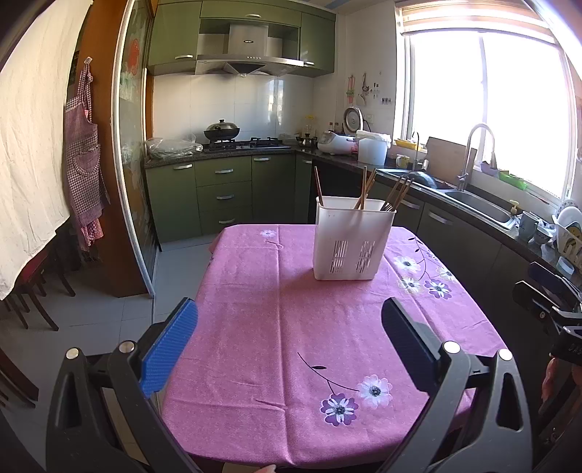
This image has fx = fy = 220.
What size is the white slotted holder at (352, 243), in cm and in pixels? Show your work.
Actual size ≈ 16.4 cm
Opposite edges: (351, 279), (356, 198)
Size in pixels = sqrt((356 - 351)^2 + (279 - 198)^2) = 81 px
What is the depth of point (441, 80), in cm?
105.0
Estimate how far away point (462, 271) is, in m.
0.70
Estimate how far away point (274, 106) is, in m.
2.10
